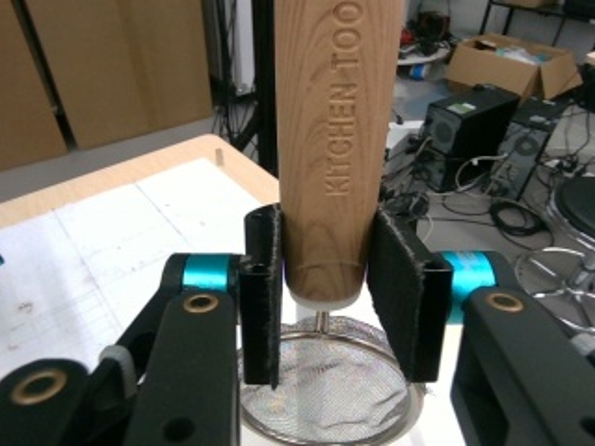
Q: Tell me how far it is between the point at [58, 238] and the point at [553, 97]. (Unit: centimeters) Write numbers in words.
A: two hundred seventy-eight centimetres
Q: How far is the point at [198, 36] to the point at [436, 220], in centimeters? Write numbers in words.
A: one hundred fifty centimetres
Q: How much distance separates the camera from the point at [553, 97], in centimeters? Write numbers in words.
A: two hundred forty-six centimetres
